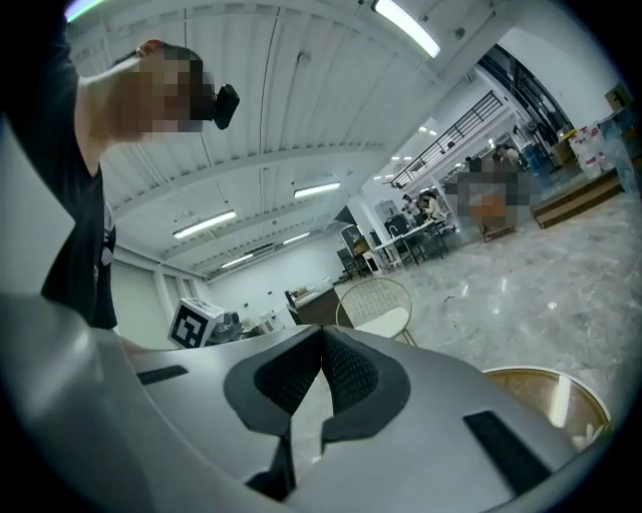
Estimate the camera's range to pixel (183, 271). Answer: Roughly 3.62 m
From this vantage point, how far off is pixel (235, 128)? Answer: Roughly 1.39 m
In terms of distance to the camera, which is greater: pixel (235, 260) or pixel (336, 156)? Answer: Pixel (235, 260)
Taking 8 m as the threshold, is pixel (305, 238) beyond it from the camera? Answer: Nope
Which has the lower depth value, pixel (326, 129) or pixel (336, 160)? Answer: Pixel (326, 129)
What's the as-the-crow-flies distance from pixel (336, 160) to pixel (326, 129)? Answer: Roughly 0.95 m
